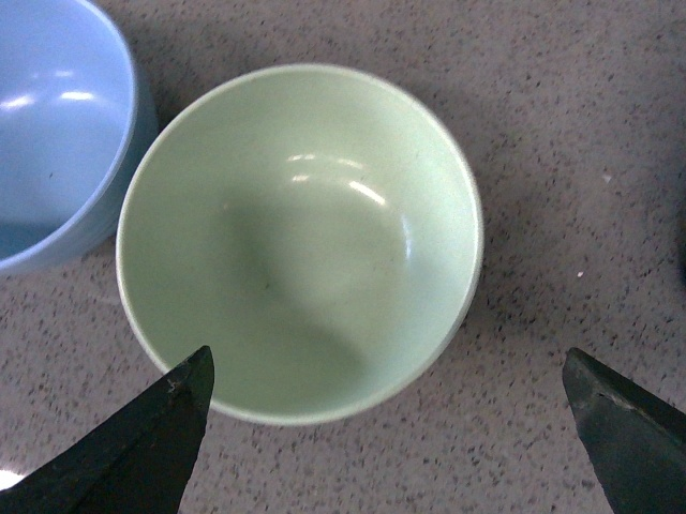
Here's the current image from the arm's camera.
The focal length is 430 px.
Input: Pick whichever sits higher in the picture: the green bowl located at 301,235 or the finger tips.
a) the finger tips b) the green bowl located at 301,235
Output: b
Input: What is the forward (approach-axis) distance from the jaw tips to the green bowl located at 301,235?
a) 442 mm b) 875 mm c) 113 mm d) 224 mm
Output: c
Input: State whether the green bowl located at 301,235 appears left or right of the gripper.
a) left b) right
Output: a
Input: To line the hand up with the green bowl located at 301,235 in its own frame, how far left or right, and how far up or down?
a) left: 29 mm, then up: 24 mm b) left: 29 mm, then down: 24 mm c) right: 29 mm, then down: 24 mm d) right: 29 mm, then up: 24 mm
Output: b
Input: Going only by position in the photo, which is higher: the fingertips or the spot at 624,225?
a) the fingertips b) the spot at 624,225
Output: b
